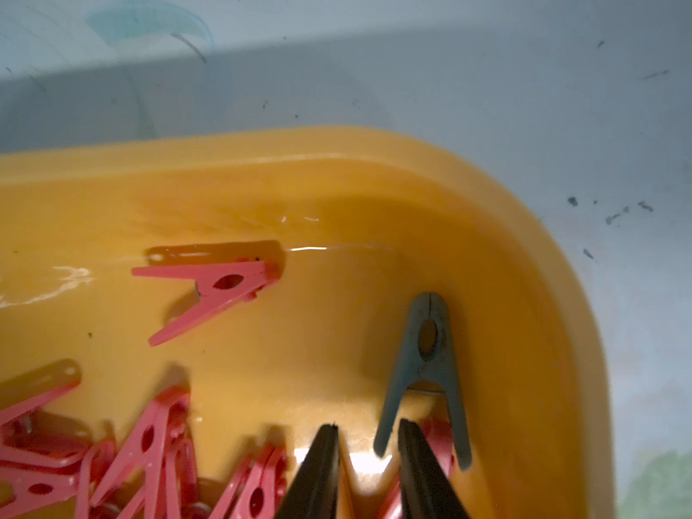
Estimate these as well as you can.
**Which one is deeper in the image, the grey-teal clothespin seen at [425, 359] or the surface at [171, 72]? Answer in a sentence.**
Comparing the grey-teal clothespin seen at [425, 359] and the surface at [171, 72], the more distant object is the surface at [171, 72].

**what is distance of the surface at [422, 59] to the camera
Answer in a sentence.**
The z-distance from the camera to the surface at [422, 59] is 11.9 cm.

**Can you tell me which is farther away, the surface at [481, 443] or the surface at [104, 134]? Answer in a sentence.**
Comparing the surface at [104, 134] and the surface at [481, 443], the more distant object is the surface at [104, 134].

